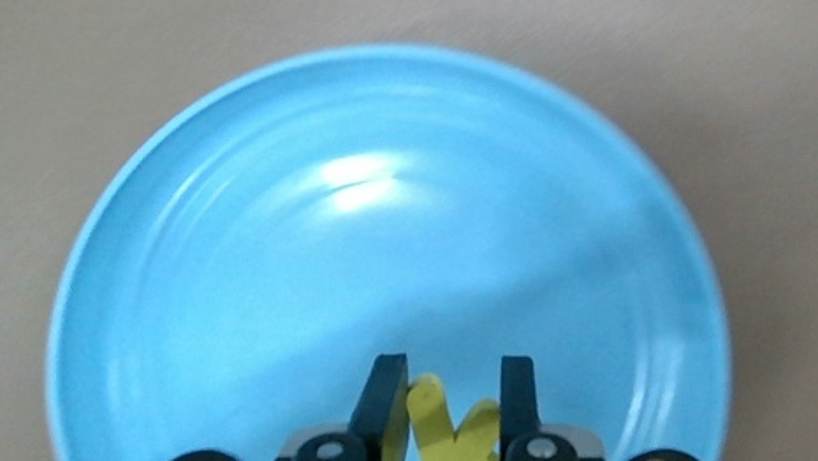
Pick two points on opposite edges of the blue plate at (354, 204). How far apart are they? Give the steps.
True span: about 18.4 cm
Opposite edges: (61, 287), (700, 244)
Apparent span = sqrt((700 - 61)^2 + (287 - 244)^2) = 640 px
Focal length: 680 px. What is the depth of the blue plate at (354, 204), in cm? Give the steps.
Distance from the camera = focal length * true span / apparent span = 680 * 18.4 / 640 = 19.5 cm
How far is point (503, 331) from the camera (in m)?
0.215
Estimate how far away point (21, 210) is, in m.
0.218
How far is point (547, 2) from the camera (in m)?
0.215
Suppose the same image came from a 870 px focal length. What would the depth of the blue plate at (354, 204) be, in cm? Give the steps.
Distance from the camera = focal length * true span / apparent span = 870 * 18.4 / 640 = 25.0 cm
